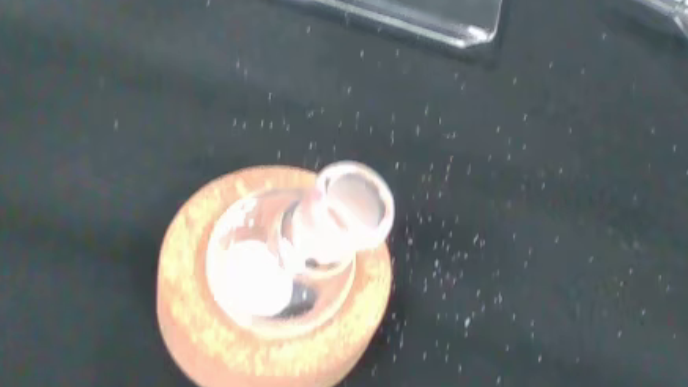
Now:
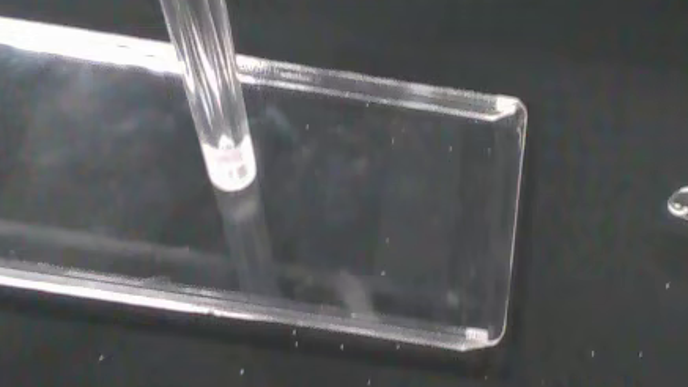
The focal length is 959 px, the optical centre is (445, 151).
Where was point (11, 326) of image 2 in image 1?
out of view
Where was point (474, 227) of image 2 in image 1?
out of view
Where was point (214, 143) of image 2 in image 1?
out of view
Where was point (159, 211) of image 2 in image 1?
out of view
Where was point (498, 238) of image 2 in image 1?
out of view
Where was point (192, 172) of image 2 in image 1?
out of view
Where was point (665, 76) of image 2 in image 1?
out of view
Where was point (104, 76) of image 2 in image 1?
out of view
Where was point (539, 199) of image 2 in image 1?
out of view
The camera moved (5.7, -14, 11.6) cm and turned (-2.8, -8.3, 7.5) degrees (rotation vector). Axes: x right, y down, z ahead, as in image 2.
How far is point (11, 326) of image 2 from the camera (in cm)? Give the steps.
In image 1: out of view, so can't triangulate
Estimated depth ≈ 30.5 cm
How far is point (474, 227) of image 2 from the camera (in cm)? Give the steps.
In image 1: out of view, so can't triangulate
Estimated depth ≈ 33.5 cm
